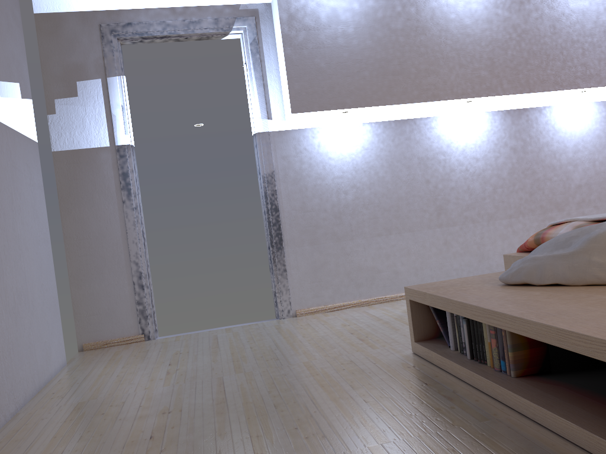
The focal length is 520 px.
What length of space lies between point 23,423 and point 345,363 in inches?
53.2

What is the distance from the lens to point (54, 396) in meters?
2.43

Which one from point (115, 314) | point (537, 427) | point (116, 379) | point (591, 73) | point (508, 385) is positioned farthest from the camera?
point (591, 73)

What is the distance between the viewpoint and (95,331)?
11.2ft

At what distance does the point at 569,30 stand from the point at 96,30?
3.34 metres

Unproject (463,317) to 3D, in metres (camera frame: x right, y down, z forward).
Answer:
(0.62, 0.35, 2.04)

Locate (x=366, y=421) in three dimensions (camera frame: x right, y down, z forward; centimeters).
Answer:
(20, 62, 168)

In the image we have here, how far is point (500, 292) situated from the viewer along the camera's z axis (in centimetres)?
196

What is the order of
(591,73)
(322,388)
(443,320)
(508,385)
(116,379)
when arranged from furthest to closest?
(591,73)
(116,379)
(443,320)
(322,388)
(508,385)

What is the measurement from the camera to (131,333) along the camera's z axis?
3468 millimetres

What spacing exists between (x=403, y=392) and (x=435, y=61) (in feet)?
8.35

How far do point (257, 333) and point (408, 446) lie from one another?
1.91 m

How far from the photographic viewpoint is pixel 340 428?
5.42ft

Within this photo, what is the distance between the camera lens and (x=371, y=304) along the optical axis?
376 centimetres

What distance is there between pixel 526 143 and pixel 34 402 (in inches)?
144

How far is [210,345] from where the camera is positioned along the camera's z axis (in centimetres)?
310

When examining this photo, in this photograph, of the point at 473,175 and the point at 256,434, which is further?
the point at 473,175

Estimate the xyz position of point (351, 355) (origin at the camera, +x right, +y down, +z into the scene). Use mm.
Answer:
(229, 611, 2490)

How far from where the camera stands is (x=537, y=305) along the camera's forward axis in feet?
5.44

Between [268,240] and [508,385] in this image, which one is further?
[268,240]

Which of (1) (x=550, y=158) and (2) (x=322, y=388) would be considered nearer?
(2) (x=322, y=388)

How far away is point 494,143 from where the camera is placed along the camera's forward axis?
13.1 ft

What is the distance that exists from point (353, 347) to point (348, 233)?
4.09 feet
